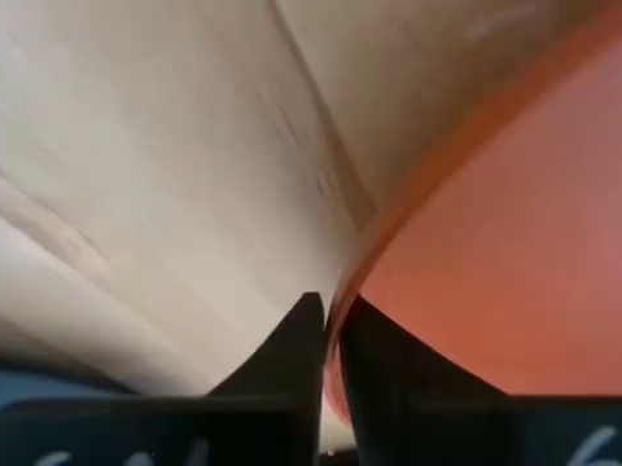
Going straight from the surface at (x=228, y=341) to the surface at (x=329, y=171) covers 3.8 inches.
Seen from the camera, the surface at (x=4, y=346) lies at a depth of 6.6 inches.
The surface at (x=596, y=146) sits 3.9 inches from the camera.
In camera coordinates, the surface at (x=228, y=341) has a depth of 6.7 inches.
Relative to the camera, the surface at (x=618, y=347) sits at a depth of 6.2 inches.
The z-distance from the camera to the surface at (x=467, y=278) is 5.1 inches.
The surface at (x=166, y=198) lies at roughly 4.4 inches from the camera.
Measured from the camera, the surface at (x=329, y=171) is 4.3 inches away.
